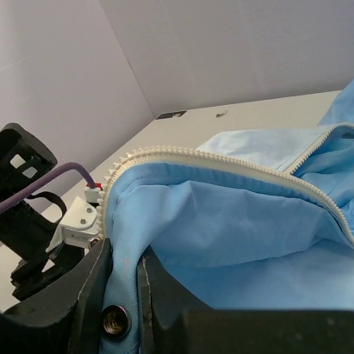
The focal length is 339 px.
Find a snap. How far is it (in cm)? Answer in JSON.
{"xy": [114, 321], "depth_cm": 10.6}
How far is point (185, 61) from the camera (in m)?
0.865
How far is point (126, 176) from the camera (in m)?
0.144
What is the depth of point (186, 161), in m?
0.162
